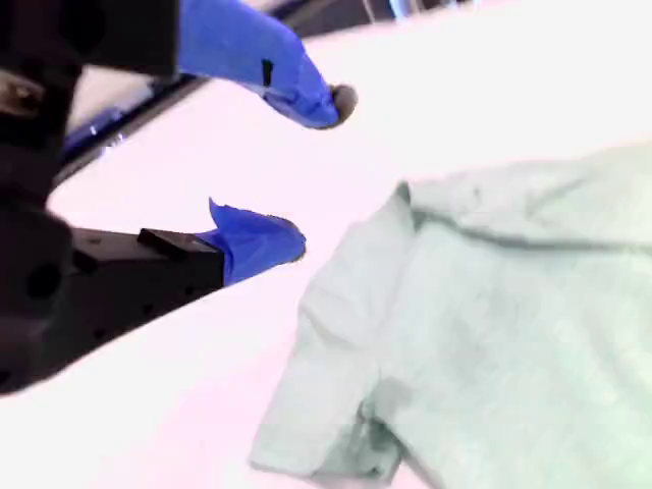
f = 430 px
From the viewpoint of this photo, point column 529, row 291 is 17.9cm away.
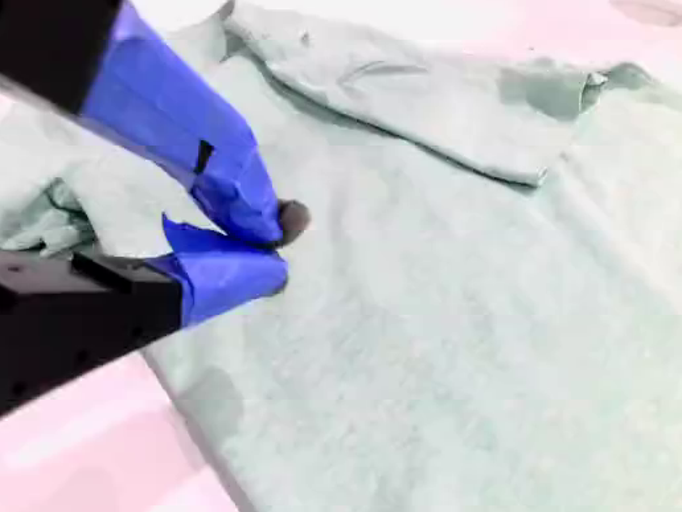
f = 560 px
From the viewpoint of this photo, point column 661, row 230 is 22.3cm away.
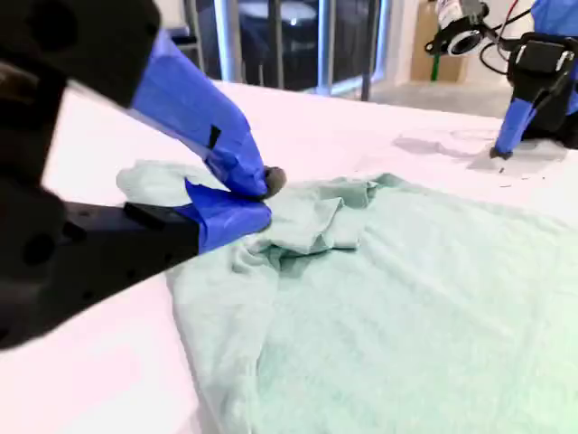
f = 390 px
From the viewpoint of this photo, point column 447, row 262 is 23.6cm away.
